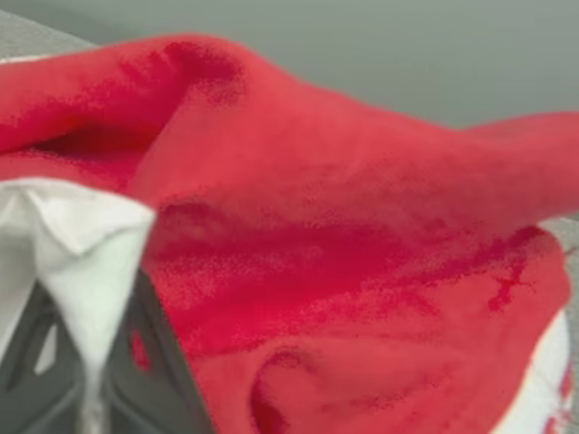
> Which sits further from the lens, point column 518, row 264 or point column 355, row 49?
Point column 355, row 49
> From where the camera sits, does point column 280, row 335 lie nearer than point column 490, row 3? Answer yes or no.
Yes
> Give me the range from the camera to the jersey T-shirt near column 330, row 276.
12.0 centimeters
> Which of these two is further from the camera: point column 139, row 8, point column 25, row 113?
Point column 139, row 8
